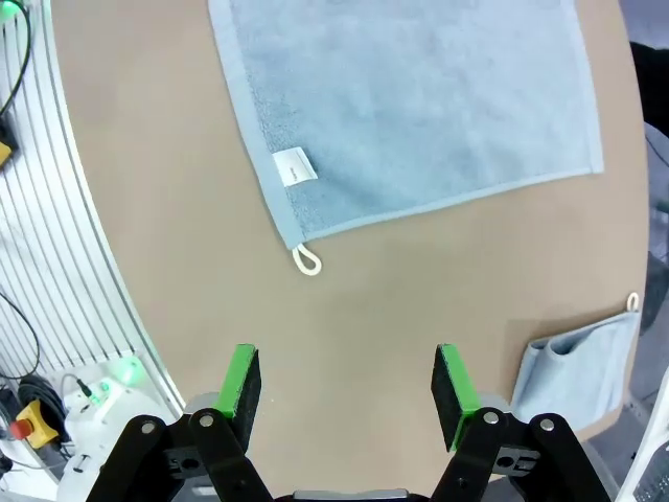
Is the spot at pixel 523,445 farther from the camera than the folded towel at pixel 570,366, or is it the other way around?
The folded towel at pixel 570,366 is the farther one.

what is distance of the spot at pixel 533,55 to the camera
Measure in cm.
Close to 28.8 cm.

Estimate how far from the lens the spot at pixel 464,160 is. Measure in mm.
Its depth is about 319 mm.

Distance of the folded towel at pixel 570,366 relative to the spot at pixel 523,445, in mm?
Just about 356 mm.

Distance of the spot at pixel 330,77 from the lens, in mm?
Depth: 292 mm.

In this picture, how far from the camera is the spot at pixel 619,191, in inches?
About 13.2 in from the camera.

